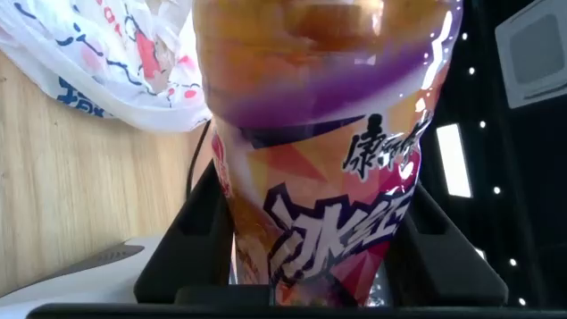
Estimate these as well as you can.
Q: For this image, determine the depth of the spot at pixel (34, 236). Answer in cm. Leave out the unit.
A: 13.2
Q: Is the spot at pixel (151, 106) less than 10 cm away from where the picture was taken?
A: No.
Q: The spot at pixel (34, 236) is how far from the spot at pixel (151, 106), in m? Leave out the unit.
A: 0.091
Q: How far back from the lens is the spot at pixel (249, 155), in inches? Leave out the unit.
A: 2.7
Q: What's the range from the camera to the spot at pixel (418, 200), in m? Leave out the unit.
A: 0.092
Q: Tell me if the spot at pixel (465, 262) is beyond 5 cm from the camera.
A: Yes.
